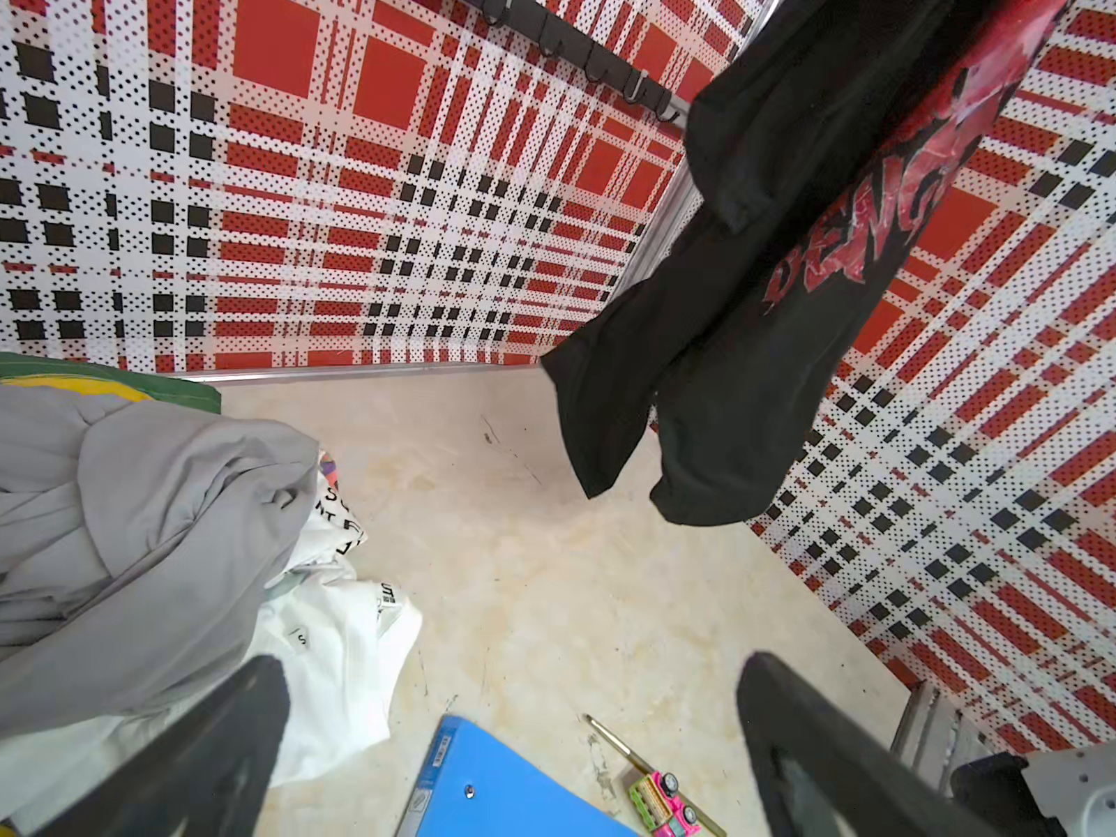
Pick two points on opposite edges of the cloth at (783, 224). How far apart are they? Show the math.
Physical size ≈ 14.7 cm
Edges: (690, 169), (887, 285)
Size in the image = √((887 - 690)² + (285 - 169)²) = 229 px
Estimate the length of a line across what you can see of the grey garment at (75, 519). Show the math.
Physical size ≈ 19.9 cm
Edges: (75, 393), (75, 721)
Size in the image = 721 - 393 = 328 px
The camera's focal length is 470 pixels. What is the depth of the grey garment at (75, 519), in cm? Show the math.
Depth = focal length × physical size / size in the image = 470 × 19.9 / 328 = 28.5 cm
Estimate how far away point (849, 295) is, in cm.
30.8
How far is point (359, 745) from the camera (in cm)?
34.4
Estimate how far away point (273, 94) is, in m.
0.46
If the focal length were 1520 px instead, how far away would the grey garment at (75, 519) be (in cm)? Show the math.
Depth = focal length × physical size / size in the image = 1520 × 19.9 / 328 = 92.2 cm
